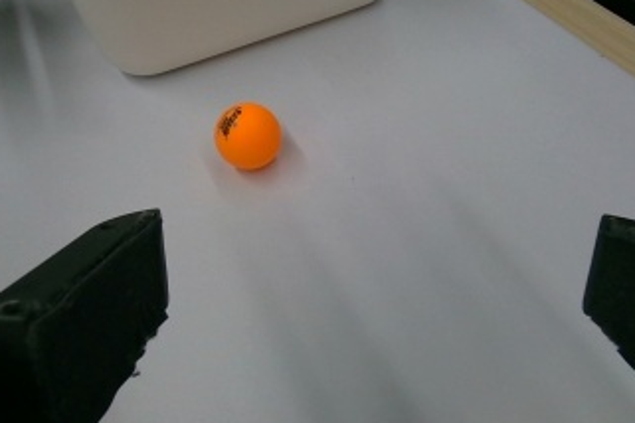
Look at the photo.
Comparing the ball and the wood edge strip, the smaller distance from the camera belongs to the ball.
For the ball, the width is 39 mm.
Relative to the camera, the bin sits at a depth of 295 mm.
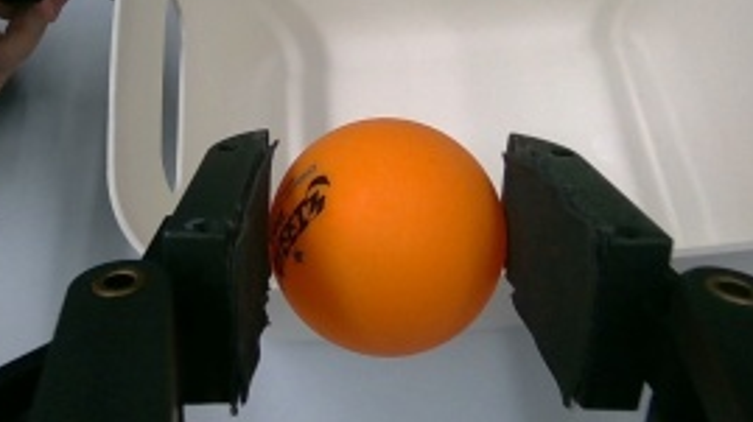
For the orange ball, the width is 35 mm.
Relative to the camera, the orange ball sits at a depth of 80 mm.
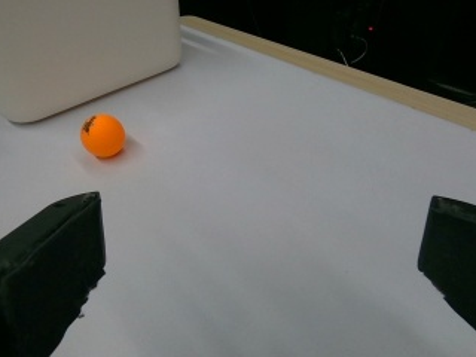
Relative to the camera, the ball sits at a depth of 292 mm.
